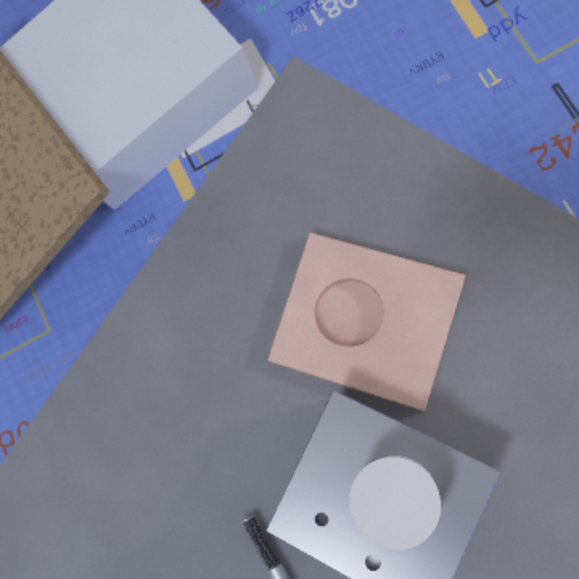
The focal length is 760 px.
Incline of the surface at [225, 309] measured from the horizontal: 0 deg
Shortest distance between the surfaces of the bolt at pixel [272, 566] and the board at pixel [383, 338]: 7.1 cm
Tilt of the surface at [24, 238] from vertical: 73 deg
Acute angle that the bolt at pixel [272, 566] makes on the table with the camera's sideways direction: 59 deg
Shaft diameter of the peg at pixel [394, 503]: 3.3 cm
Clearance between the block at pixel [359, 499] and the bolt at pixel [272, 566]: 0.8 cm
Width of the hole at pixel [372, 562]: 0.7 cm
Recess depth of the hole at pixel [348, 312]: 0.8 cm
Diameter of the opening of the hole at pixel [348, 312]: 3.3 cm
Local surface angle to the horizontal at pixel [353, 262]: 0 deg
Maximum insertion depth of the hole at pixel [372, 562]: 0.7 cm
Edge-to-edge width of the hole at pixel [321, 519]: 0.6 cm
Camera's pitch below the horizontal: 76 deg
